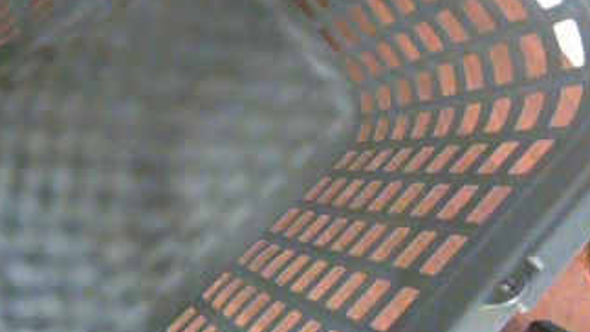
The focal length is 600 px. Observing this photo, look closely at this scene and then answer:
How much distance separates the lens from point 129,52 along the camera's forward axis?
1.471 feet

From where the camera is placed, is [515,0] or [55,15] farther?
[55,15]

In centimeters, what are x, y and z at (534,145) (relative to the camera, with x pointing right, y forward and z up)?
(12.3, 32.4, 1.1)

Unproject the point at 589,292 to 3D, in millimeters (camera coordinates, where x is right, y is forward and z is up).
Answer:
(296, 640, -128)

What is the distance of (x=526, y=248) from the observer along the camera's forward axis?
10.35 inches

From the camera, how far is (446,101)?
416 mm

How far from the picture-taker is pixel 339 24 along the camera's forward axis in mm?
469

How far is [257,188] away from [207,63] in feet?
0.354

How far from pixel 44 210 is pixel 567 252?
0.335m

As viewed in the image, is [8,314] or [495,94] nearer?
[495,94]

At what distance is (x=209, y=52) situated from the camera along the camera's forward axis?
473 mm

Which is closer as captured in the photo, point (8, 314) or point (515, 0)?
point (515, 0)

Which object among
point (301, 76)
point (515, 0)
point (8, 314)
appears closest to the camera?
point (515, 0)

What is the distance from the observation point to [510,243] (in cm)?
27.1

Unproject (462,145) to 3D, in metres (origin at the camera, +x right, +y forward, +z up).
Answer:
(0.101, 0.377, 0.013)

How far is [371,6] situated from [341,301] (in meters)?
0.218

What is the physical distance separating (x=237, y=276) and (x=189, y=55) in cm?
17.6

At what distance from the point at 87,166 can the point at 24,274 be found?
0.294 feet

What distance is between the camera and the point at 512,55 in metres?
0.365

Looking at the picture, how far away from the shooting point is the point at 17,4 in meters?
0.363

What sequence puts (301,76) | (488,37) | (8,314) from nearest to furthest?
(488,37)
(8,314)
(301,76)

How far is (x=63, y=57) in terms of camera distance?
42.9 cm

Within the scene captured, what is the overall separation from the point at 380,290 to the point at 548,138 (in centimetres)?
11.7
